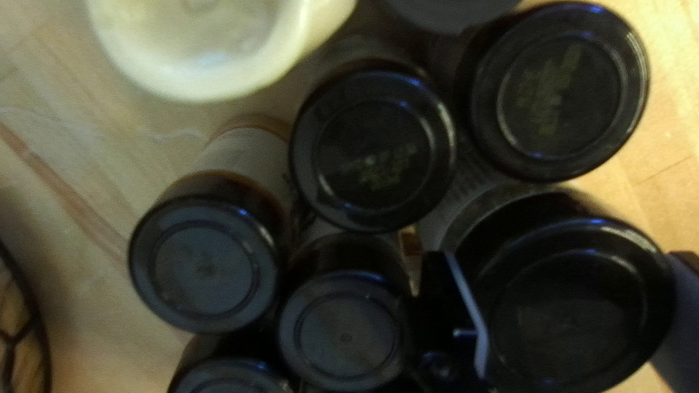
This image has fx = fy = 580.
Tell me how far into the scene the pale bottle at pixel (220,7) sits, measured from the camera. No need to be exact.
Somewhere near 112 mm.
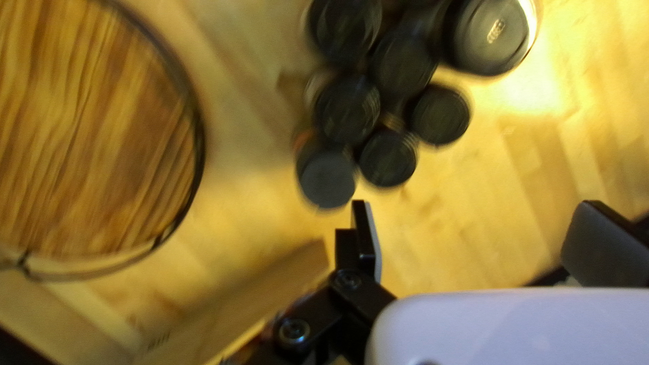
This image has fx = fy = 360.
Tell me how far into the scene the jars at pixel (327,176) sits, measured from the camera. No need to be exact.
Somewhere near 244 mm.
